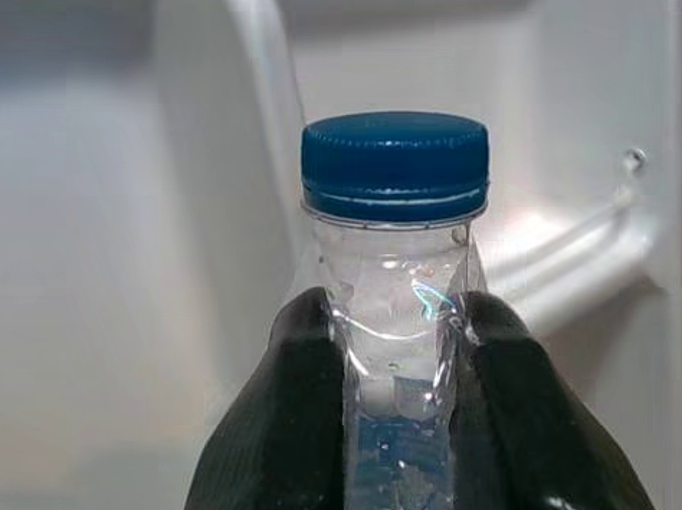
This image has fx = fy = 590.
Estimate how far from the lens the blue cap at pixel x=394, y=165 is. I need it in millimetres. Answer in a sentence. The distance from the camera to the blue cap at pixel x=394, y=165 is 79 millimetres.
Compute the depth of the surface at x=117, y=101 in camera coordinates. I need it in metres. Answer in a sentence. From the lens, the surface at x=117, y=101 is about 0.158 metres away.
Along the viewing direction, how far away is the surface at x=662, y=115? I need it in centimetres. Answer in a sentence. In camera coordinates, the surface at x=662, y=115 has a depth of 23.6 centimetres.
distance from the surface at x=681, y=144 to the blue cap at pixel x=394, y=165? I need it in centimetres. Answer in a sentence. In the real scene, the surface at x=681, y=144 and the blue cap at pixel x=394, y=165 are separated by 20.8 centimetres, point to point.
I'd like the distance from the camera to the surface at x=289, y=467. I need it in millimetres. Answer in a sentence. The surface at x=289, y=467 sits 61 millimetres from the camera.
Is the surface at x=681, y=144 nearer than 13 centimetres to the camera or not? No
